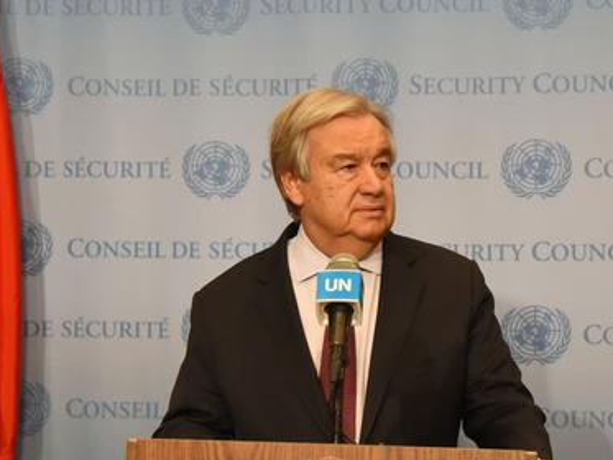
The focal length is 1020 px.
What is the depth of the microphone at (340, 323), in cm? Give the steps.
Opposite edges: (340, 255), (340, 443)
Actual size across the line of sight ~ 34.9 cm
Apparent size = 443 - 255 = 188 px
Distance = focal length * actual size / apparent size = 1020 * 34.9 / 188 = 189.4 cm
